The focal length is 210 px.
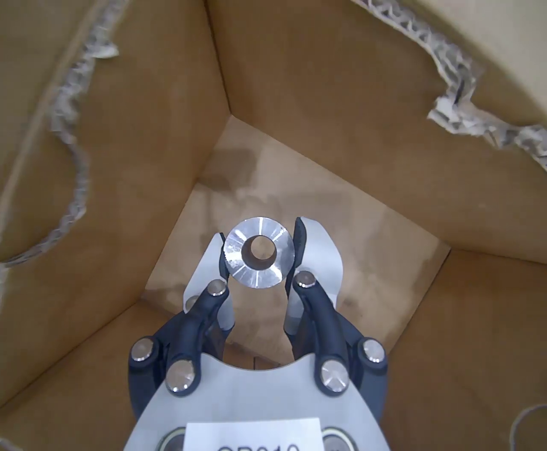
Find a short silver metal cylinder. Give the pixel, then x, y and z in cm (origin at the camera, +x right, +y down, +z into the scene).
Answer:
(240, 266), at (-1.4, 2.2, 11.0)

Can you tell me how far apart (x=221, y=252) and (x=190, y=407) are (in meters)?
0.06

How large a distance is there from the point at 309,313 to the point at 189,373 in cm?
4.5

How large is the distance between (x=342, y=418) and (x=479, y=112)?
0.12 meters

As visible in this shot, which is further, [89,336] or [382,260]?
[382,260]

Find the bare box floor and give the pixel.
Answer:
(324, 221)

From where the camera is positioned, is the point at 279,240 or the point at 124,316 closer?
the point at 279,240

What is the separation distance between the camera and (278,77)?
12.4cm

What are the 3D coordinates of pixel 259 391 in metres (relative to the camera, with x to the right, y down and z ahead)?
(-0.002, 0.053, 0.065)

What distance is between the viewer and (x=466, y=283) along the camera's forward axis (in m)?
0.20

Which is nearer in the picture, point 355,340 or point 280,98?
point 355,340

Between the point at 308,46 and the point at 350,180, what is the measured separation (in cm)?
15.0

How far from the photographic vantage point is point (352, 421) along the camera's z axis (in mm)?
62

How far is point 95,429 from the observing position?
0.11 m

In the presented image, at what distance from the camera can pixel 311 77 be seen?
111 millimetres

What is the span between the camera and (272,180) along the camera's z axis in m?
0.23

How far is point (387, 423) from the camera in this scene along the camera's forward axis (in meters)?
0.20

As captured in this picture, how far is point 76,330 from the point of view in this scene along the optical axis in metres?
0.14

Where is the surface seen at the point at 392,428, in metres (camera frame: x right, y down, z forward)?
(0.128, 0.206, 0.196)
